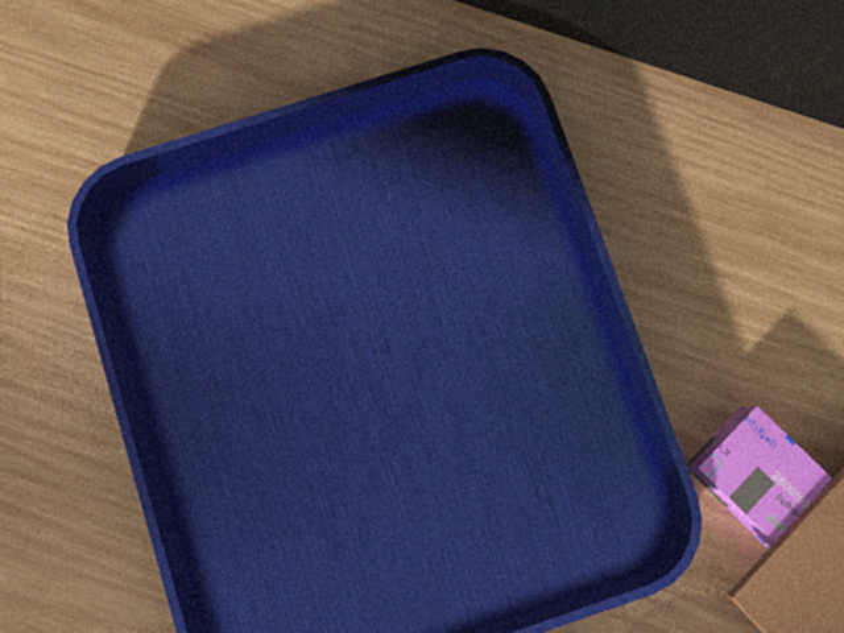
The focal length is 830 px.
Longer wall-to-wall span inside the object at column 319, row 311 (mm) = 326
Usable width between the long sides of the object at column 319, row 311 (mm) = 290
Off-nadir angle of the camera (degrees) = 8
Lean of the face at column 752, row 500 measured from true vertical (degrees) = 90
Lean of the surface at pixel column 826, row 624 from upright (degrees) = 75
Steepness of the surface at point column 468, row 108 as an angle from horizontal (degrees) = 0
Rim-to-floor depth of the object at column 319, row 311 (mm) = 32
